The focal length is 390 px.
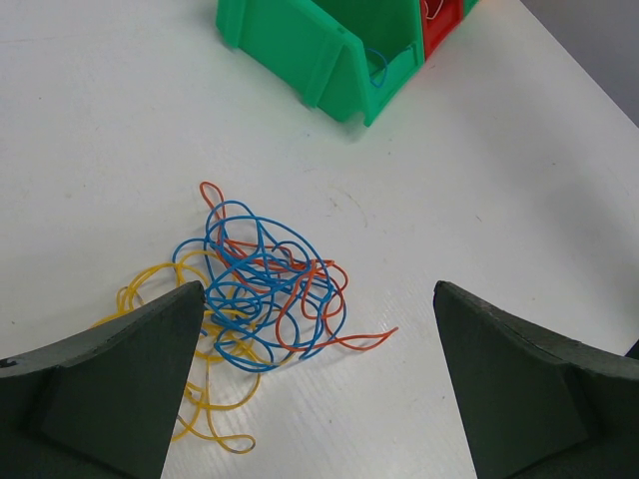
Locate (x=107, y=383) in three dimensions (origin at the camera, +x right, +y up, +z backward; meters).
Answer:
(-0.046, -0.030, -0.083)

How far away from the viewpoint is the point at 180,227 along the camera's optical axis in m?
0.26

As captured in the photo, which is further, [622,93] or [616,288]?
[622,93]

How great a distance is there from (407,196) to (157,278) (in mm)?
213

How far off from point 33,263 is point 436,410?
0.27 metres

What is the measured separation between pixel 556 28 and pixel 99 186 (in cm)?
70.4

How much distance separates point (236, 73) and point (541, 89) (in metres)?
0.40

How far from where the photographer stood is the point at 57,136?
0.859 feet

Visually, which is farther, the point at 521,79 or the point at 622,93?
the point at 622,93

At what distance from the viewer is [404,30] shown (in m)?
0.38

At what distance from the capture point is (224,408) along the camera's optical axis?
22.0cm

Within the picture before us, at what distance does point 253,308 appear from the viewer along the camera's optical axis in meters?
0.25

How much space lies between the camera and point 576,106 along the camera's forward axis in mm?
513

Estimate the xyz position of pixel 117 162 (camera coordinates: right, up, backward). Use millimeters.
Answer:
(-141, 58, -268)

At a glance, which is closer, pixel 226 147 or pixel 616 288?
pixel 226 147

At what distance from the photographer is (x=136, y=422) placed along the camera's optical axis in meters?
0.10

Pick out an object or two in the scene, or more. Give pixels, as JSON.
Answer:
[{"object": "blue cable", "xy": [377, 65]}]

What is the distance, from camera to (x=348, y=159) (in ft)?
1.11
